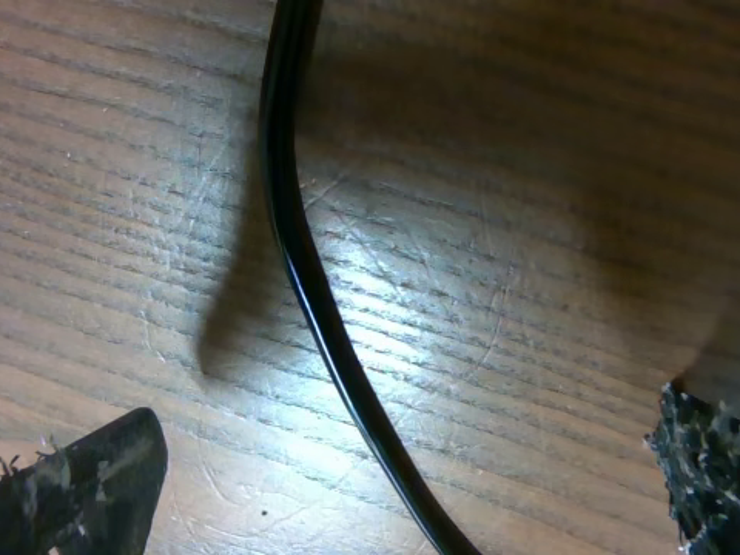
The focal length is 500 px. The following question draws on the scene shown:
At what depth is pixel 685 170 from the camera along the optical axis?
7.1cm

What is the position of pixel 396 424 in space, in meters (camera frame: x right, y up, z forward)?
(0.006, -0.031, 0.105)

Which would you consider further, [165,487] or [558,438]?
[165,487]

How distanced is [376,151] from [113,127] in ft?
0.147

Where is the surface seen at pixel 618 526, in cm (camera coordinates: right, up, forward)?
(5.5, -5.5, 10.7)

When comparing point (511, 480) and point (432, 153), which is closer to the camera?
point (432, 153)

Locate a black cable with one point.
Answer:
(315, 310)

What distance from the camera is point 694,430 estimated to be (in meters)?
0.082

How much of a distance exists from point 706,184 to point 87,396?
131 millimetres

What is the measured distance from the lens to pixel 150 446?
0.095 meters

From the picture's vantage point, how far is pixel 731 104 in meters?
0.066

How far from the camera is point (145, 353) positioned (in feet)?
0.357

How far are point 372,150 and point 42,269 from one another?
0.072m

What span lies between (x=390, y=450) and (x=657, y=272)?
0.064 metres

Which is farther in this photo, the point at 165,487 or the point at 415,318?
the point at 165,487

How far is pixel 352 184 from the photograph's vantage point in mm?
82

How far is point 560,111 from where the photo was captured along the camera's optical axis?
0.071 meters

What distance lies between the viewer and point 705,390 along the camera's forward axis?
8.8cm
